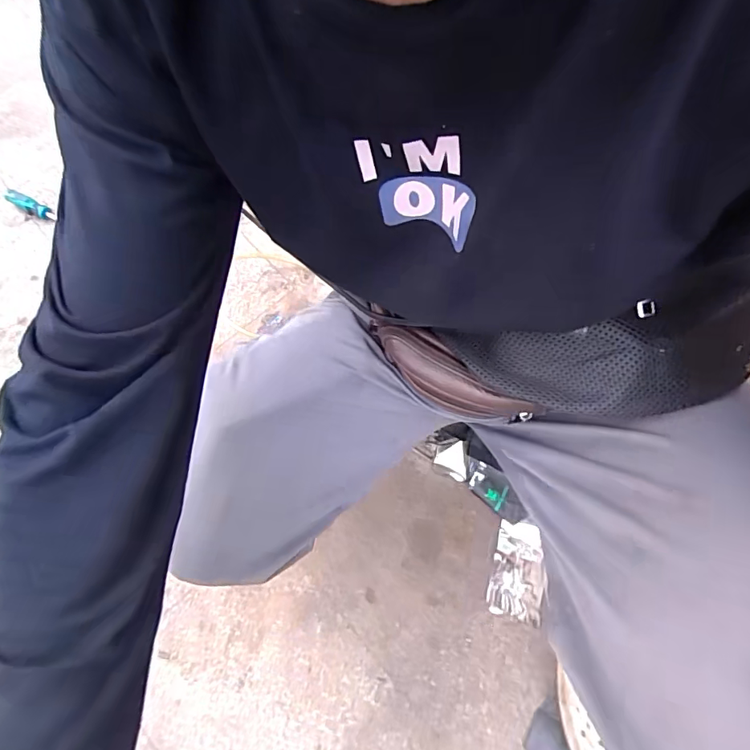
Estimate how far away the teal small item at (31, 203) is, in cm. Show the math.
Opposite edges: (4, 192), (53, 220)
Actual span ~ 12.1 cm
Span in the image = sqrt((53 - 4)**2 + (220 - 192)**2) = 56 px
Focal length ~ 490 px
Distance from the camera = focal length * actual span / span in the image = 490 * 12.1 / 56 = 105.9 cm
